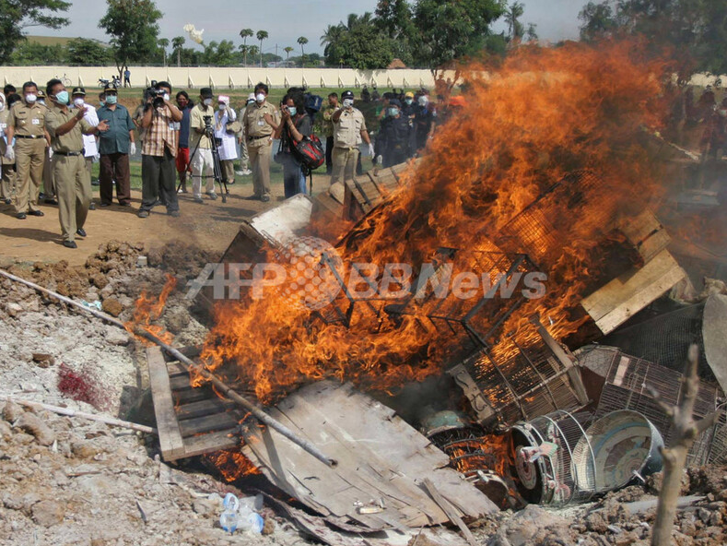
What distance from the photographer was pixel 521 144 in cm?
702

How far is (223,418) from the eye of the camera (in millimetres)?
6073

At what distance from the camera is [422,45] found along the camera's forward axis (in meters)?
26.4

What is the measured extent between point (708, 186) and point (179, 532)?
12167mm

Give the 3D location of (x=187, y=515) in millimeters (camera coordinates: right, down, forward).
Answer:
(-1264, 1737, 4819)

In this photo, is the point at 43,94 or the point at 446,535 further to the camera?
the point at 43,94

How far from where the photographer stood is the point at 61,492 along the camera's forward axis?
185 inches

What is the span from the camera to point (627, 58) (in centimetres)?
747

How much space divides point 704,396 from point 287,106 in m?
8.50

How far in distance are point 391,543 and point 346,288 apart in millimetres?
2419

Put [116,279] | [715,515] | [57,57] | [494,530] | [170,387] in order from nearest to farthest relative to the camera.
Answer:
[715,515] → [494,530] → [170,387] → [116,279] → [57,57]

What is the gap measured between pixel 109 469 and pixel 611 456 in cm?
412

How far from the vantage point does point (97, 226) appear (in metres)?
10.4

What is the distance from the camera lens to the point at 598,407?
6.07m

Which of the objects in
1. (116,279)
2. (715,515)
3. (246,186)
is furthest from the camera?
(246,186)

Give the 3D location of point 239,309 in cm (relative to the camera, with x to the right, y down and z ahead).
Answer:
(-140, 41, 753)

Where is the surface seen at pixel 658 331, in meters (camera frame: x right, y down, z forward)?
(3.04, 0.60, 6.92)

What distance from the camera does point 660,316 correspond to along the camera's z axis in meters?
7.21

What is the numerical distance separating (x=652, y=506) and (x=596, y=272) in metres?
2.86

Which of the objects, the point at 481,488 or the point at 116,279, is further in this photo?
the point at 116,279

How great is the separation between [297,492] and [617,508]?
236 centimetres

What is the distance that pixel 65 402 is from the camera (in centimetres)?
617

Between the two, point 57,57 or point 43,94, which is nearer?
point 43,94
